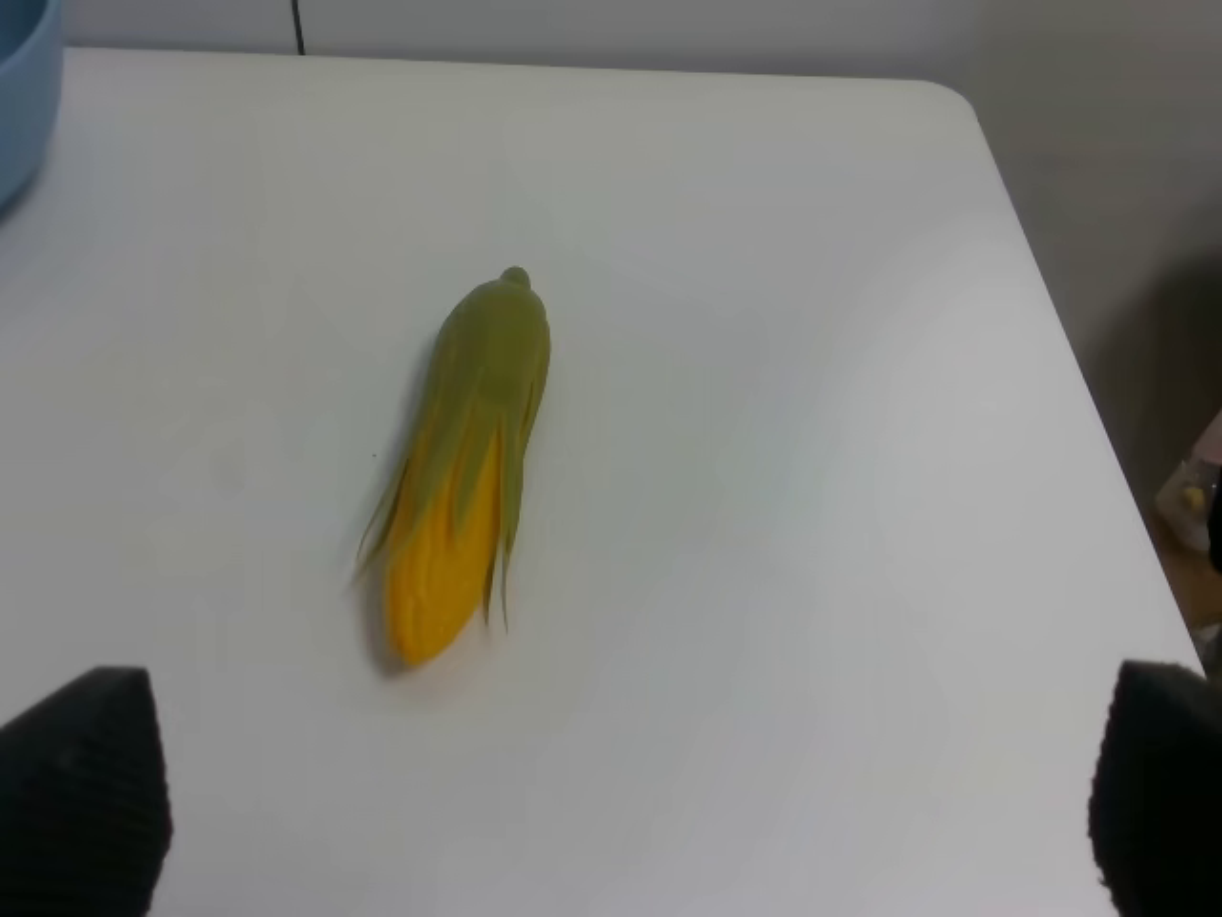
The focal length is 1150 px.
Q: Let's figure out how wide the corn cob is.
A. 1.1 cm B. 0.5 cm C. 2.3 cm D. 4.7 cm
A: D. 4.7 cm
